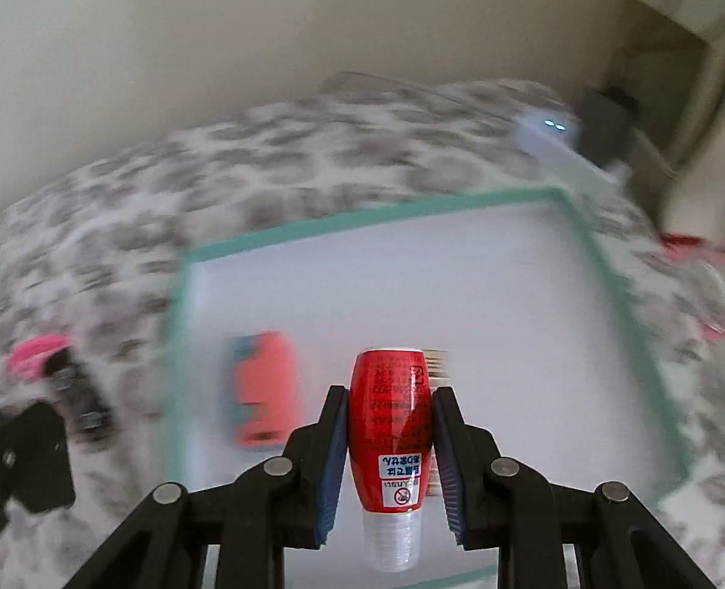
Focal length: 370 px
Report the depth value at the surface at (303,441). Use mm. 90 mm
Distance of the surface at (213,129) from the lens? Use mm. 394 mm
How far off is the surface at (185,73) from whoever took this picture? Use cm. 37.6 cm
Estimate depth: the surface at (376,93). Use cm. 39.1 cm
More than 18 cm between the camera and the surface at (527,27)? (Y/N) Y
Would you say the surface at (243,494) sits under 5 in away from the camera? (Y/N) Y
